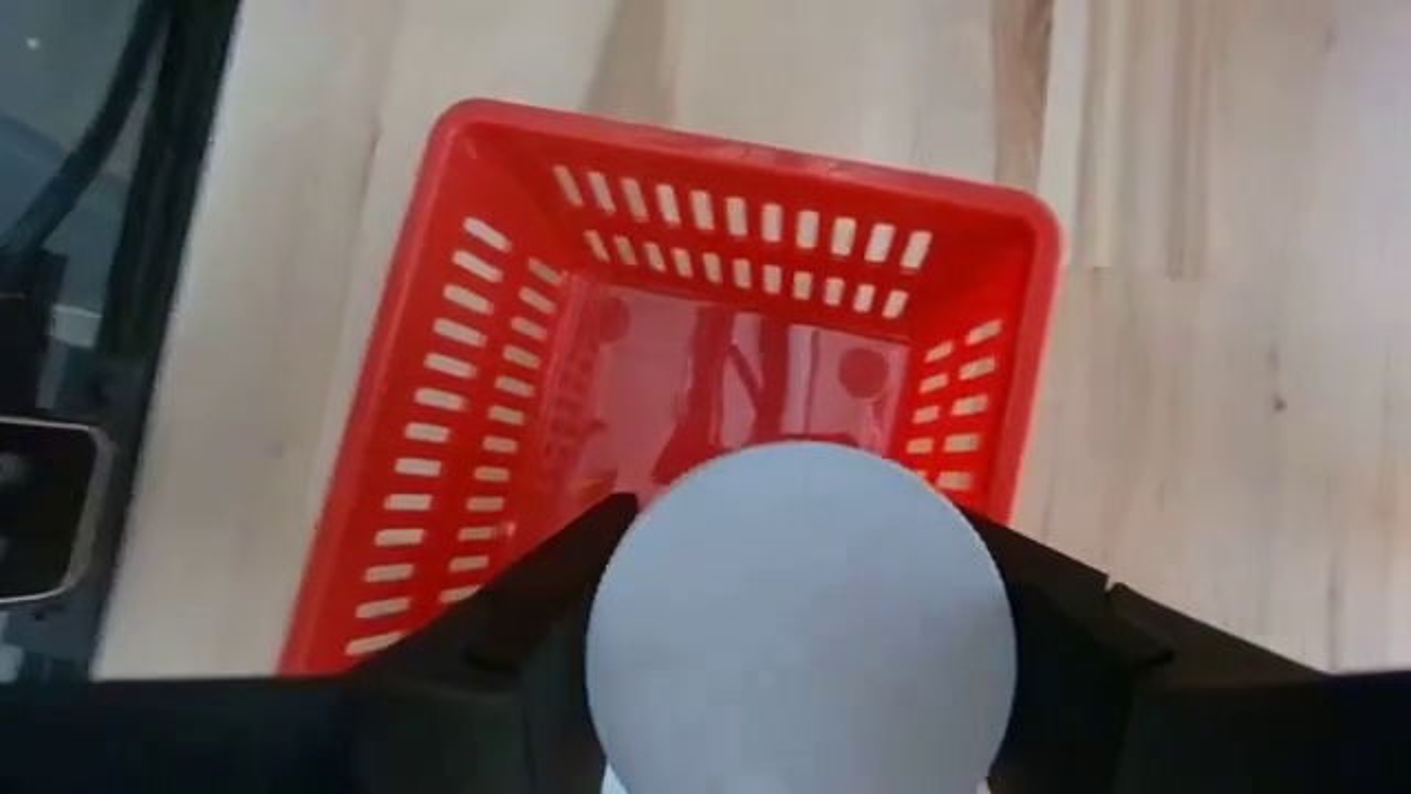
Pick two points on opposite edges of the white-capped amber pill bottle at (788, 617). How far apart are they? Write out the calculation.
Real span: about 4.3 cm
Opposite edges: (589, 617), (1010, 617)
Span in pixels = 1010 - 589 = 421 px
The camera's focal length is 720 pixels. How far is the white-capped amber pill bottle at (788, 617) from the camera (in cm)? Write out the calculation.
Depth = focal length * real span / span in pixels = 720 * 4.3 / 421 = 7.4 cm
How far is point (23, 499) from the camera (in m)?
0.165
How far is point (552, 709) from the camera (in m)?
0.067
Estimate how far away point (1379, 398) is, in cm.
16.0
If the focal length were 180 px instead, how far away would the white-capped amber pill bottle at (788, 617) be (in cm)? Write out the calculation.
Depth = focal length * real span / span in pixels = 180 * 4.3 / 421 = 1.8 cm
